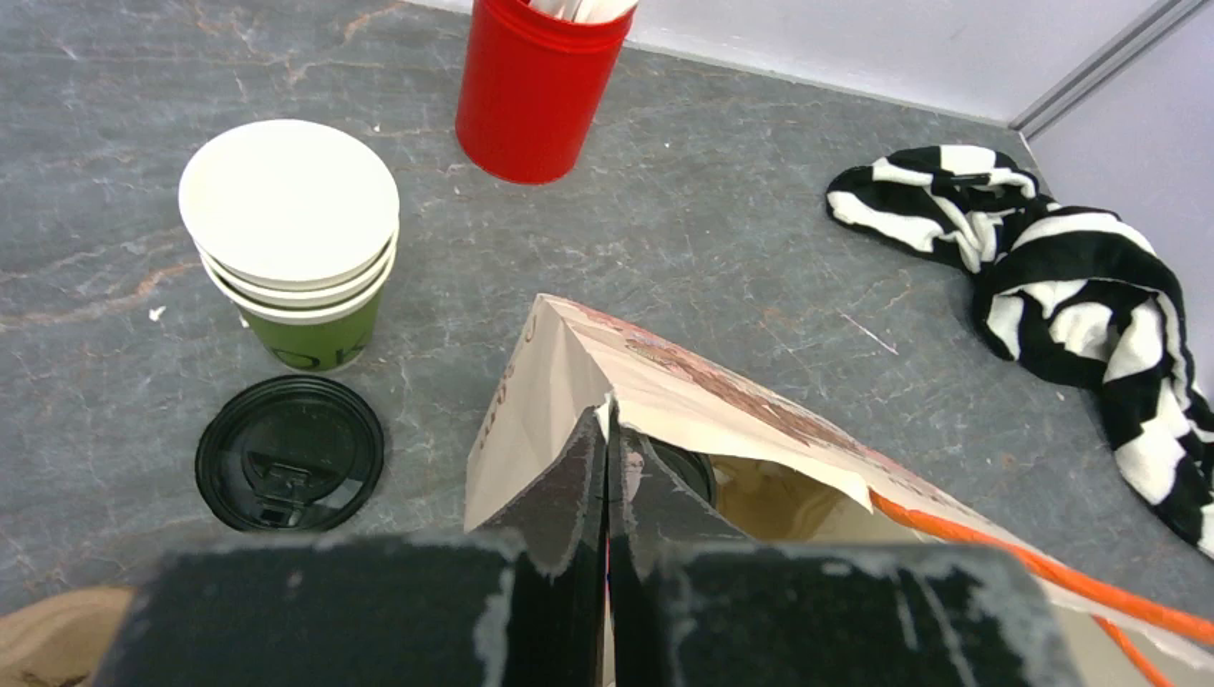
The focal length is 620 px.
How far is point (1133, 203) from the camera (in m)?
0.729
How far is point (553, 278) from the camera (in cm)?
47.6
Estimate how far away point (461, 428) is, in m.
0.404
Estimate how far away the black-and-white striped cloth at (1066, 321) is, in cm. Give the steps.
Physical size ≈ 15.6 cm
Edges: (1025, 366), (1143, 238)
Apparent size = sqrt((1143 - 1025)^2 + (366 - 238)^2) = 174 px
Distance from the camera = focal length * physical size / apparent size = 620 * 15.6 / 174 = 55.6 cm
